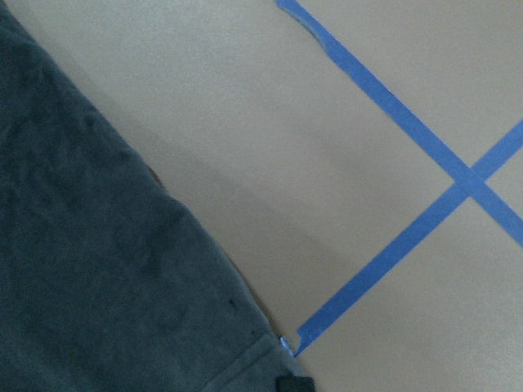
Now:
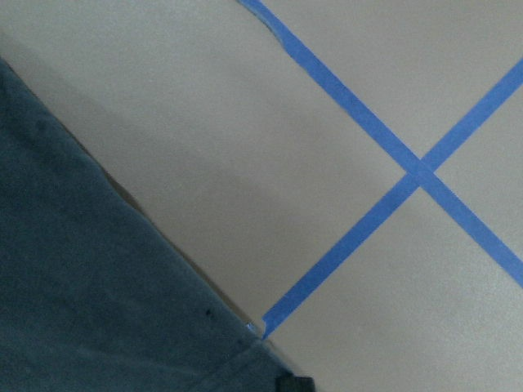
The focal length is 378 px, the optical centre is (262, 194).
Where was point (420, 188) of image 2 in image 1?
[470, 197]
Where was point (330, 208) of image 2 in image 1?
[372, 216]
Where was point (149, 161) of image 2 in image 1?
[187, 163]
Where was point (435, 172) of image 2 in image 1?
[486, 182]
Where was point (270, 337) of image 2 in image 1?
[303, 353]
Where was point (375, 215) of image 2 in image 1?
[421, 225]
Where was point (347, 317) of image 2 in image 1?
[390, 334]
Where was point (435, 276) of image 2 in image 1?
[487, 293]
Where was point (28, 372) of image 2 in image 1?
[53, 375]
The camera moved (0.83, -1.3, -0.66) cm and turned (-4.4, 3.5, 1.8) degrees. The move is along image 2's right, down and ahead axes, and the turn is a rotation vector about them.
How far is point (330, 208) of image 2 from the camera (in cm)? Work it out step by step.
In image 1: (372, 216)
Lens distortion: small
Corrected for the turn = (372, 216) rotated by (4.4, -3.5, -1.8) degrees = (347, 184)
Parallax in y = 184 − 208 = -24 px
Pixels from centre = 184 − 194 = -10 px
Depth = (focal length × move down − pixels from centre × move ahead) ÷ parallax = (378 × (-1.3) − (-10) × (-0.66)) ÷ (-24) = (-491.4 − 6.6) ÷ (-24) = -498 ÷ (-24) = 20.8 cm
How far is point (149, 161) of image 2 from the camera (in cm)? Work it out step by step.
In image 1: (187, 163)
Lens distortion: small
Corrected for the turn = (187, 163) rotated by (4.4, -3.5, -1.8) degrees = (160, 136)
Parallax in y = 136 − 161 = -25 px
Pixels from centre = 136 − 194 = -58 px
Depth = (focal length × move down − pixels from centre × move ahead) ÷ parallax = (378 × (-1.3) − (-58) × (-0.66)) ÷ (-25) = (-491.4 − 38.28) ÷ (-25) = -529.68 ÷ (-25) = 21.2 cm
